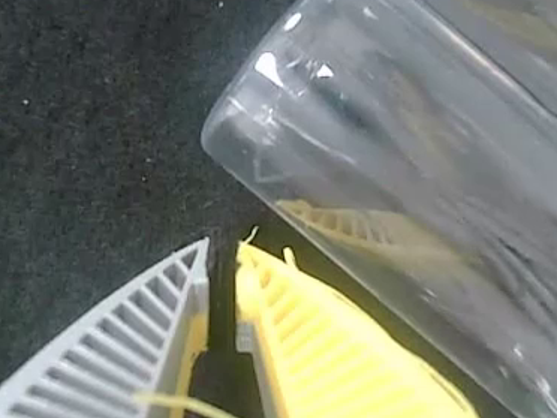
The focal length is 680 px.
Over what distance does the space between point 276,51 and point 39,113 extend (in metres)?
0.050

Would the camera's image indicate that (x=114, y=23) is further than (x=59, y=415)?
Yes

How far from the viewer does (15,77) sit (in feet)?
0.458

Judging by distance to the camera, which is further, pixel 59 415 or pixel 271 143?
pixel 271 143

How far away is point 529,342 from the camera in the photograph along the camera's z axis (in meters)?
0.131

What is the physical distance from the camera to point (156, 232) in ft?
0.457

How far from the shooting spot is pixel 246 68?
0.137 metres

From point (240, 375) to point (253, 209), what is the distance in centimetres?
3.3

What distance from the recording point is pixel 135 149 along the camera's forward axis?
0.457 feet

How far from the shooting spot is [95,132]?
0.457 ft

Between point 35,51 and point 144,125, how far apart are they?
1.07 inches

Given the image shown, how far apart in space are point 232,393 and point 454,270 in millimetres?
50

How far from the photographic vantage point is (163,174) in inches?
5.48

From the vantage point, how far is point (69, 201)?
13.9 centimetres

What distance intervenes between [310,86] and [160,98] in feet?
0.103

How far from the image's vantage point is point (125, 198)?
0.457ft

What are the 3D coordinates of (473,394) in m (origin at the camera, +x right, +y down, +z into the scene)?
(0.038, 0.036, 0.136)

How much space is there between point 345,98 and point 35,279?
0.072m

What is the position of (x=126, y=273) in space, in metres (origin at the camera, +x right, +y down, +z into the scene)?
(-0.031, 0.013, 0.139)

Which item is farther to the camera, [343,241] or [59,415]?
[343,241]

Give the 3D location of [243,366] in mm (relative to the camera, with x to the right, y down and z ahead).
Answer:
(-7, 31, 137)
